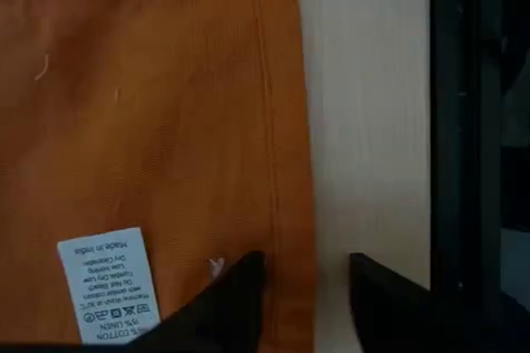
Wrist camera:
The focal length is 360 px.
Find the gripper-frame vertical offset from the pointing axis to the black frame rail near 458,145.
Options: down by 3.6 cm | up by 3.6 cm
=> up by 3.6 cm
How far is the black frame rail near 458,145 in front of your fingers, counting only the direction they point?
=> 0.7 cm
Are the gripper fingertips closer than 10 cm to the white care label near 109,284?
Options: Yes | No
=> Yes
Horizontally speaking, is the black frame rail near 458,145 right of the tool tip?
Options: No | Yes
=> Yes
